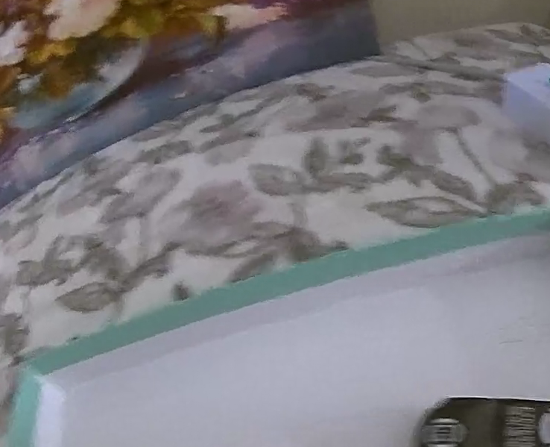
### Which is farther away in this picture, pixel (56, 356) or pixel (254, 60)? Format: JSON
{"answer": "pixel (254, 60)"}

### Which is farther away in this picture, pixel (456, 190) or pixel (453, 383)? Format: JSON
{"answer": "pixel (456, 190)"}

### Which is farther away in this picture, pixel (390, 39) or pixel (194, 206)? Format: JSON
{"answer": "pixel (390, 39)"}

